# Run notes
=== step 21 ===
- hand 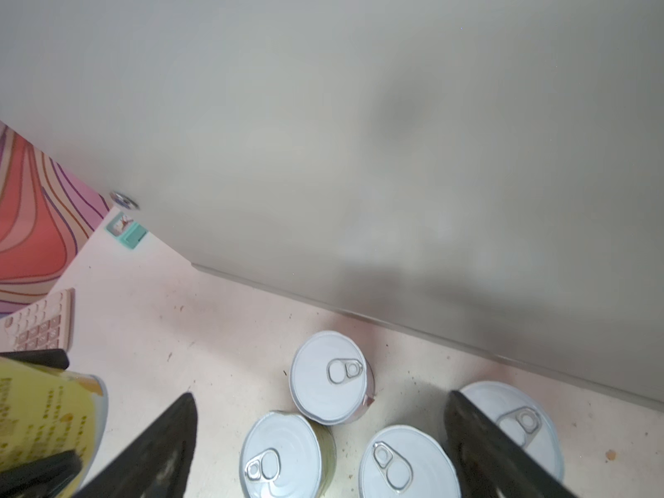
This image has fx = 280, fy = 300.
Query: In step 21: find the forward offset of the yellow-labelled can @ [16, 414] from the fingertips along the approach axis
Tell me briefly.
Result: Around 23 mm to go.
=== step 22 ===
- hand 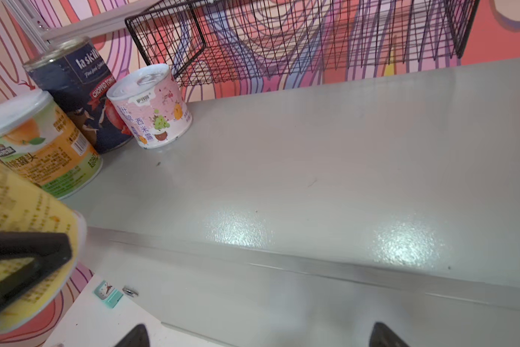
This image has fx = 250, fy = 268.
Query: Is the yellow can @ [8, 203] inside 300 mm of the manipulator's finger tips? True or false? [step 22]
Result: True.
